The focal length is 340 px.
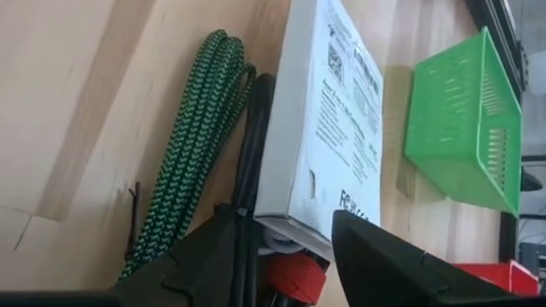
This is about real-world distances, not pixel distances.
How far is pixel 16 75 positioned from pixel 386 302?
0.115 metres

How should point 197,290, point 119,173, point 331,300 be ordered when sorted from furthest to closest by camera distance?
1. point 331,300
2. point 119,173
3. point 197,290

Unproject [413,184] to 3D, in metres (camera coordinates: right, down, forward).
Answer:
(0.121, 0.027, 0.303)

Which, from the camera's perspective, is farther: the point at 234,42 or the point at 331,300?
the point at 331,300

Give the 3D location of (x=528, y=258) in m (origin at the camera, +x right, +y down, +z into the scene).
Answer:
(1.875, 0.775, 2.598)

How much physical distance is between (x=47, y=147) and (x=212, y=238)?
6.2 centimetres

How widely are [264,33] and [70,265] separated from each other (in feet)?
0.437

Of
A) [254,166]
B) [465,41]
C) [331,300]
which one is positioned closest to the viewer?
[254,166]

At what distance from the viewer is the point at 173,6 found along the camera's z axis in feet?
0.448

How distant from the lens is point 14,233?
9.3 cm

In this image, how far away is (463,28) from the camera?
1.439ft

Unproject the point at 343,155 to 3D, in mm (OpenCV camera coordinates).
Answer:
(28, 1, 141)

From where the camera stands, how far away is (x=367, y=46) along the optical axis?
255 millimetres

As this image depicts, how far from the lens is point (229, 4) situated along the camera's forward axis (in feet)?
0.521

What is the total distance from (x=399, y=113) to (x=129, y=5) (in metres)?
0.228

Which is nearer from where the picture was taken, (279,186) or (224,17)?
(279,186)

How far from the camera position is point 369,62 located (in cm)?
19.4

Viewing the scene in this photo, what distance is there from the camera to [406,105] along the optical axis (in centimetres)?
29.9

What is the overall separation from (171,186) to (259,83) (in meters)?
0.067

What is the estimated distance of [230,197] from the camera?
0.495 feet

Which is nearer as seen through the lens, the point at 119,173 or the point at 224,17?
the point at 119,173

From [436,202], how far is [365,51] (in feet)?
0.700

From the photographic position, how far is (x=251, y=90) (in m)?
0.157
